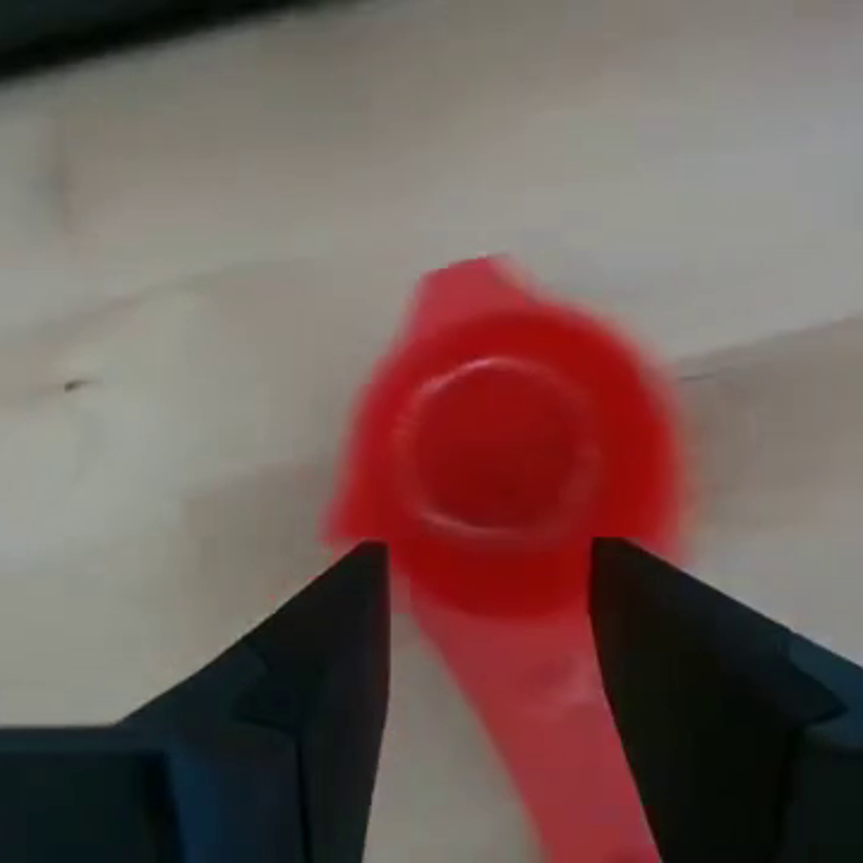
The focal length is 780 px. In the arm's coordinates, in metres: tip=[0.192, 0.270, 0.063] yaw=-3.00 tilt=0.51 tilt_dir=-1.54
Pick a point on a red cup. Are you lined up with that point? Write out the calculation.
Red cup: pixel (499, 456)
Spot straight below the gripper: (458, 572)
Error right in the image: about 0.008 m
Error up in the image: about 0.023 m
Image right, in the arm's axes = (cos(yaw), sin(yaw)) = (cos(-3.00), sin(-3.00)) = (-0.990, -0.141)
Image up, in the arm's axes = (-sin(yaw), cos(yaw)) = (0.141, -0.990)
Move = error right * image right + error up * image up = 0.008 * (-0.990, -0.141) + 0.023 * (0.141, -0.990) = (-0.005, -0.024) m
Goal = tip + move = (0.192, 0.270) + (-0.005, -0.024) = (0.187, 0.246) m
Distance to move = sqrt((-0.005)^2 + (-0.024)^2) = 0.025 m
Lined up (within 0.02 m)? 0.025 >= 0.02, so no
